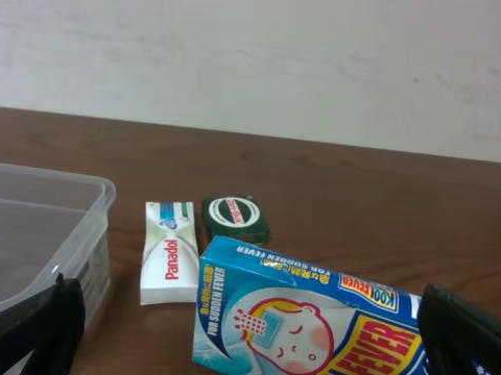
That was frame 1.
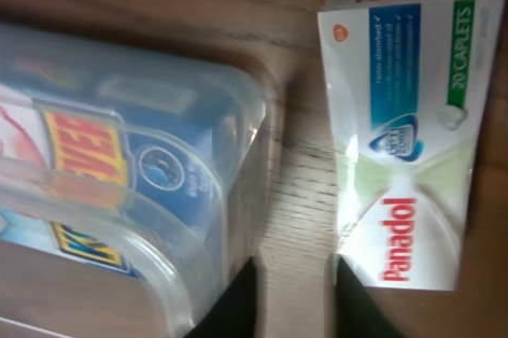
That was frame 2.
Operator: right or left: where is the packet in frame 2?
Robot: right
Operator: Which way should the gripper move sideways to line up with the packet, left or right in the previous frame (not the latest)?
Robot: left
